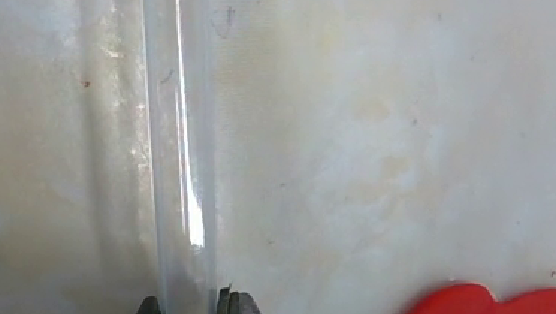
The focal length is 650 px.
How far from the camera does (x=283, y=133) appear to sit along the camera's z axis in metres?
0.160

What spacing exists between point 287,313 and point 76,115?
0.078 metres

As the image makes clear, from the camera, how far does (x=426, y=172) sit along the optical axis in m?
0.192

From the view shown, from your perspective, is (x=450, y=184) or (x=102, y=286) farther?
(x=450, y=184)

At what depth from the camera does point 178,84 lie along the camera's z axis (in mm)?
142

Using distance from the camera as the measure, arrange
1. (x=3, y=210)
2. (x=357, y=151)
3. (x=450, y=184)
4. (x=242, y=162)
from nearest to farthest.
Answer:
(x=3, y=210) → (x=242, y=162) → (x=357, y=151) → (x=450, y=184)

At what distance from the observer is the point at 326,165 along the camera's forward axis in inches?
6.69

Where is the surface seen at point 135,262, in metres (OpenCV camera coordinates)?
(-0.032, 0.024, 0.142)

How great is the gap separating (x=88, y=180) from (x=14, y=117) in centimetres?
2.0

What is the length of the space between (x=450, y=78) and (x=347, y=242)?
5.5cm

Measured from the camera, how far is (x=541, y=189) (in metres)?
0.226

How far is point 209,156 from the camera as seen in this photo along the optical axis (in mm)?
149

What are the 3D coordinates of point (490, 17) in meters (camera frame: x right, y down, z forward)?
(0.059, -0.039, 0.196)

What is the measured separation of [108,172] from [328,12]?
66 millimetres

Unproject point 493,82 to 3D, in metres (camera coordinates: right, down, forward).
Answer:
(0.063, -0.021, 0.202)

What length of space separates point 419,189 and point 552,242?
0.074 metres

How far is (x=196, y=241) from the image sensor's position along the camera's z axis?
0.494ft

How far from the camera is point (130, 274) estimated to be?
5.59 inches

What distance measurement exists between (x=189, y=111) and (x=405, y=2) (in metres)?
0.068

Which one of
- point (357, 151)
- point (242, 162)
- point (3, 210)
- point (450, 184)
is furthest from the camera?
point (450, 184)

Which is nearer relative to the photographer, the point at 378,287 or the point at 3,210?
the point at 3,210

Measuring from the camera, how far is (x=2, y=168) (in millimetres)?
122

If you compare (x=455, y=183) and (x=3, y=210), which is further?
(x=455, y=183)
